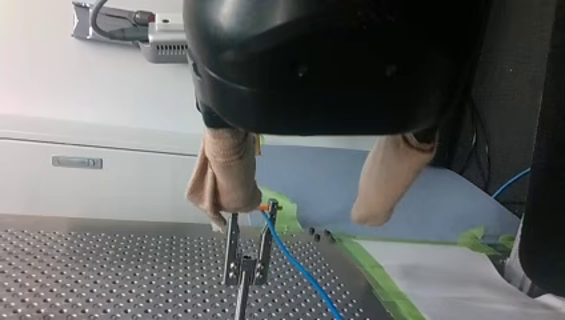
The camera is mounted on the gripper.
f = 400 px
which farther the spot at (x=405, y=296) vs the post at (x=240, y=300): The spot at (x=405, y=296)
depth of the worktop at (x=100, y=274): 48 cm
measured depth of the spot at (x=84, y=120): 127 cm
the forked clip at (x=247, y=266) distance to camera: 29 cm
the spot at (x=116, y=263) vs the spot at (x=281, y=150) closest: The spot at (x=116, y=263)
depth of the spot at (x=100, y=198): 108 cm
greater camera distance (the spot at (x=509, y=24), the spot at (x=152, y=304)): The spot at (x=509, y=24)
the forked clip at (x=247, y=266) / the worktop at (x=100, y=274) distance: 28 cm
